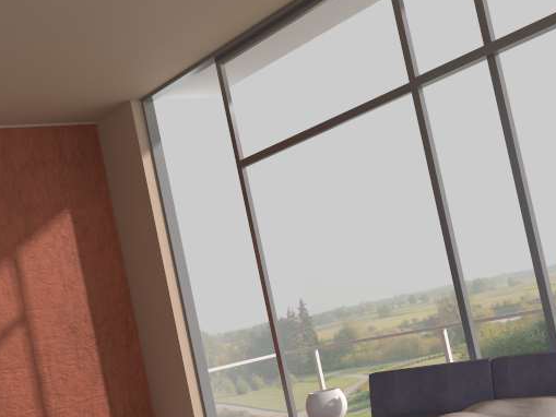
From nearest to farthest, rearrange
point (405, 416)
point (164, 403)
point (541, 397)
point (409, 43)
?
point (541, 397)
point (405, 416)
point (409, 43)
point (164, 403)

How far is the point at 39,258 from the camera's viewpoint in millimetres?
7176

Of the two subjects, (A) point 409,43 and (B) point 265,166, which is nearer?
(A) point 409,43

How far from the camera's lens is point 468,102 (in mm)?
24231

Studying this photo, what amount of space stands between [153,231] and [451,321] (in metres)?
17.5

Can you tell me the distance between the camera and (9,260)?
23.1ft

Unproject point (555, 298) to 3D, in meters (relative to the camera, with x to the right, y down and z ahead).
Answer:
(6.80, 2.21, 23.60)

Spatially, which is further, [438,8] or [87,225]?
[438,8]

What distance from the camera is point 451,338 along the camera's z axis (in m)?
23.6

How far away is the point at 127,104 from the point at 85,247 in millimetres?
1132

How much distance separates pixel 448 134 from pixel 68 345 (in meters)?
18.2

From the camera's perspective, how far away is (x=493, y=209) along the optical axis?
23.9m

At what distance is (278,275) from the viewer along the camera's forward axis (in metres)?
24.0

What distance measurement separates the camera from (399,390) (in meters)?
4.79

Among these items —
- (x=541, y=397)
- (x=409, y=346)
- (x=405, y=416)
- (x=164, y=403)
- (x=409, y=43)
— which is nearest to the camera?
(x=541, y=397)

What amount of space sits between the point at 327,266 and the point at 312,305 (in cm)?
101

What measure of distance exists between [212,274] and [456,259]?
63.3 ft

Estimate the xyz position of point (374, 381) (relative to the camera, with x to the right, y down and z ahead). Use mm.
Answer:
(496, 893, 4947)

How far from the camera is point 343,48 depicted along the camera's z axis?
80.5 feet

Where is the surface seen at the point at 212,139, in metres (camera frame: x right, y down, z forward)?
(-1.64, -1.73, 24.45)

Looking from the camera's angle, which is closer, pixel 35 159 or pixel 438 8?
pixel 35 159

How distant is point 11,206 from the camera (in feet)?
23.4

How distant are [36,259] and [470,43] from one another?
18975mm
